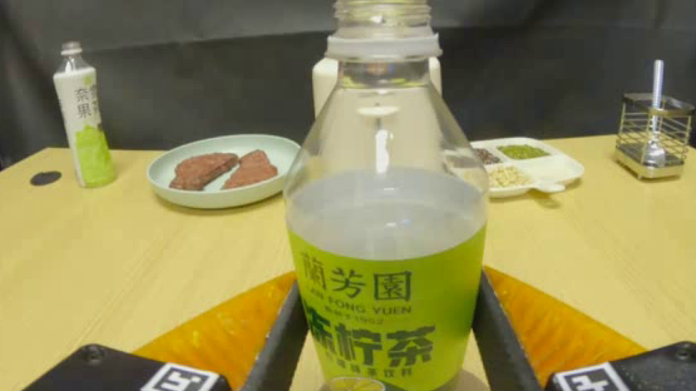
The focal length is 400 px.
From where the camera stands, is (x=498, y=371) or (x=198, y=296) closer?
(x=498, y=371)

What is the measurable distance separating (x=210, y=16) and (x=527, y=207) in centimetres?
58.9

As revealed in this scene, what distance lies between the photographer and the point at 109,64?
617 millimetres

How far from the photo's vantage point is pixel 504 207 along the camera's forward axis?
1.260 feet

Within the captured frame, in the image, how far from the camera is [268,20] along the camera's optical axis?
598 millimetres

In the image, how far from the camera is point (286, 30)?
60.4 cm

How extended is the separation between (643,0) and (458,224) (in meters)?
0.828

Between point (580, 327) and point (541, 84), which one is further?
point (541, 84)

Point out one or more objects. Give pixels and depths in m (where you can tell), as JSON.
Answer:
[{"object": "orange mat", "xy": [221, 336], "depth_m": 0.108}, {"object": "white divided tray", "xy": [537, 163], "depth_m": 0.437}, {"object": "green label", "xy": [386, 248], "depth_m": 0.100}, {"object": "pale green round plate", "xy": [221, 168], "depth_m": 0.510}, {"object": "wire mesh holder", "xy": [653, 134]}]

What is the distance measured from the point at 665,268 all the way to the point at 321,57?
0.583 metres

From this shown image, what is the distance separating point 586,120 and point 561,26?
0.216m

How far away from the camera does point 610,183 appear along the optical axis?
0.396 meters

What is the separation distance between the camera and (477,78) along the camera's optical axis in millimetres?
641

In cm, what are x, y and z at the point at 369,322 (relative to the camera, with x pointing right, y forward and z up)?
(0.5, 11.0, -4.2)

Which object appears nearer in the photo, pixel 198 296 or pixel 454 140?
pixel 454 140

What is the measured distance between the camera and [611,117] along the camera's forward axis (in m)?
0.661

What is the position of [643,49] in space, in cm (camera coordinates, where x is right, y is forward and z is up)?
(58.8, 59.2, 30.5)

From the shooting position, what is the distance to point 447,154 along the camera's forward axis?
0.103 metres
